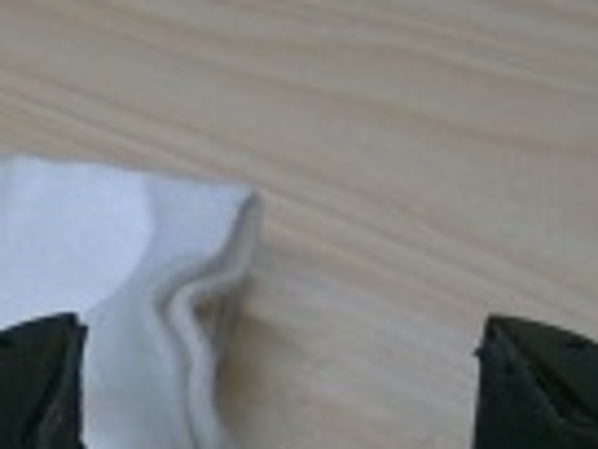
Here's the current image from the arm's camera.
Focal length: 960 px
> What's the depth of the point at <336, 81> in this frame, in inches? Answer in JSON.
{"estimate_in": 8.0}
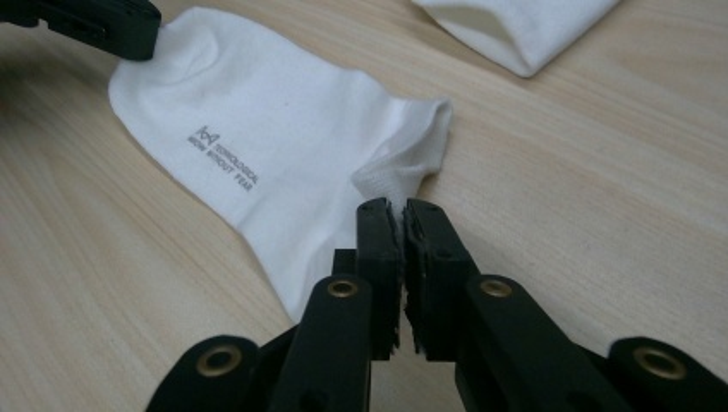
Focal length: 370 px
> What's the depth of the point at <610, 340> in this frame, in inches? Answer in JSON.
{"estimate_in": 4.2}
